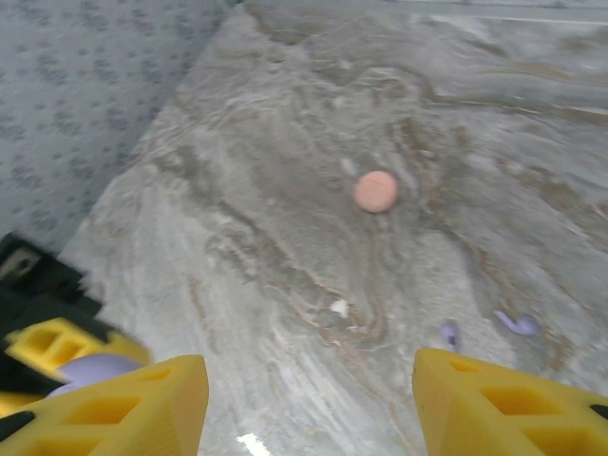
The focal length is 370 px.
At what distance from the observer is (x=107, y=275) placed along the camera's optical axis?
59.1 centimetres

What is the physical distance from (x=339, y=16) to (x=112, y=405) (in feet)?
2.139

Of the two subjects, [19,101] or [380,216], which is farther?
[19,101]

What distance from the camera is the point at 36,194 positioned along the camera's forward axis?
25.86 inches

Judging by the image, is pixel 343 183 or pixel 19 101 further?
pixel 19 101

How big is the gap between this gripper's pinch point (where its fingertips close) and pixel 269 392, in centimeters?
34.1

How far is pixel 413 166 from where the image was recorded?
433mm

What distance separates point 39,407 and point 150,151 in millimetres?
675

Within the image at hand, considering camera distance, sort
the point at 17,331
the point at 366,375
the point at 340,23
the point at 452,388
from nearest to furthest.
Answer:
the point at 452,388 → the point at 17,331 → the point at 366,375 → the point at 340,23

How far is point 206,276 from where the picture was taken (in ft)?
1.646

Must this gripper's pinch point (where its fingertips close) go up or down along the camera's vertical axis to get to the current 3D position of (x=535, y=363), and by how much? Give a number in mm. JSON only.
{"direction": "down", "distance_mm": 79}

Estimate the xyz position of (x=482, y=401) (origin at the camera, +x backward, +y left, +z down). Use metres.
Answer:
(-0.065, -0.031, 0.030)

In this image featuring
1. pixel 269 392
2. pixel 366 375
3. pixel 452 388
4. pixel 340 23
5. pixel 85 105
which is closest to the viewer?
pixel 452 388

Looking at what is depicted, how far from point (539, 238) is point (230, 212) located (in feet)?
1.233

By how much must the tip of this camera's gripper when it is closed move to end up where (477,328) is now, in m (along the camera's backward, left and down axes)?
(-0.246, -0.157, 0.057)

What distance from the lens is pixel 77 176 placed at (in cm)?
69.8

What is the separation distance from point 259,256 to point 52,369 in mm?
327

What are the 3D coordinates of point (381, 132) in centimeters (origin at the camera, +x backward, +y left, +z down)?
(-47.2, -9.7, -12.2)

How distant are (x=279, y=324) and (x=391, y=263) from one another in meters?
0.145

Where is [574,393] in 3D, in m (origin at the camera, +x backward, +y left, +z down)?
(-0.066, -0.048, 0.030)

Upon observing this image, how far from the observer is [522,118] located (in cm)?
40.0

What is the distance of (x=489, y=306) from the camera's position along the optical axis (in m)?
0.343

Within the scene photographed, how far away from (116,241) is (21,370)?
470mm

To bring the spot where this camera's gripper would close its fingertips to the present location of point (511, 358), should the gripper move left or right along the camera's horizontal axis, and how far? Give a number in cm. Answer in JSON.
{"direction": "right", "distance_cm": 17.8}

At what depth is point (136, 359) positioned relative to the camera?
0.551 feet

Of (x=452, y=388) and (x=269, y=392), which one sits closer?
(x=452, y=388)

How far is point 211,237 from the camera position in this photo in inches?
20.76
